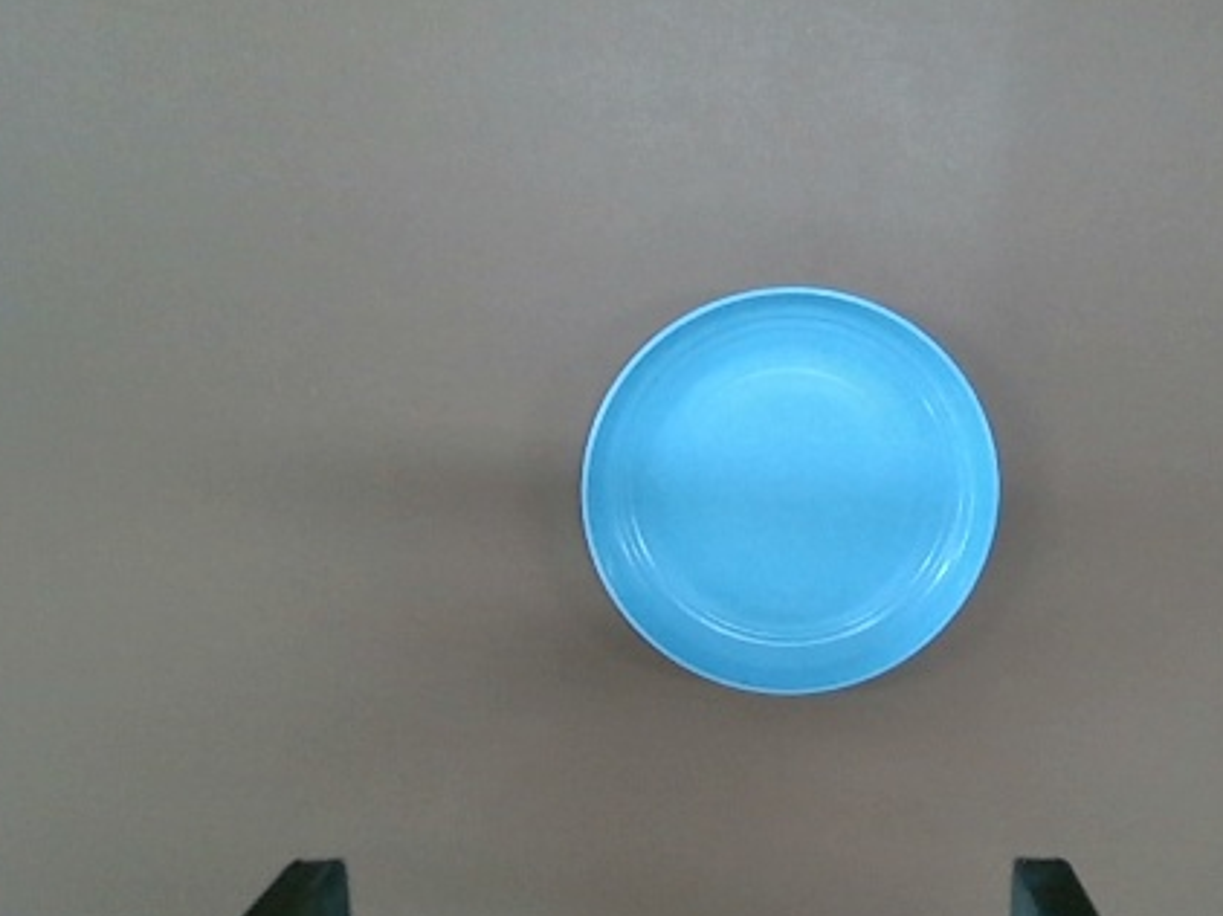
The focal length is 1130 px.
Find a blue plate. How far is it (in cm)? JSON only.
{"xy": [792, 488], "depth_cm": 55.1}
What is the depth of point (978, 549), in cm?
53.7
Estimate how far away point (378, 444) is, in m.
0.550
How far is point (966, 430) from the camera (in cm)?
53.2
